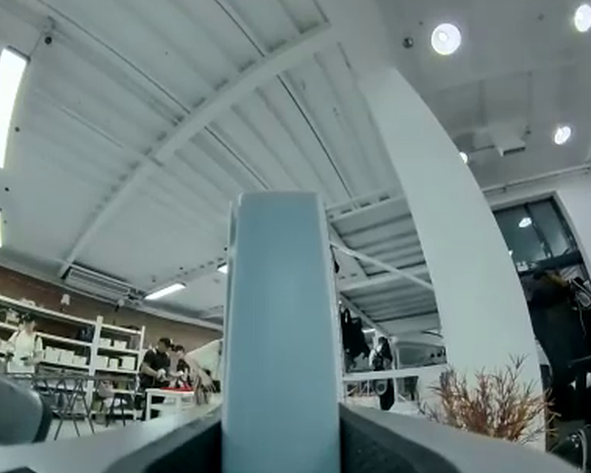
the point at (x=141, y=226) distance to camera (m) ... 2.99
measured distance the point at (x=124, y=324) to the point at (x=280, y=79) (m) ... 5.43
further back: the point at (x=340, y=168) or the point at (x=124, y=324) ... point at (x=124, y=324)
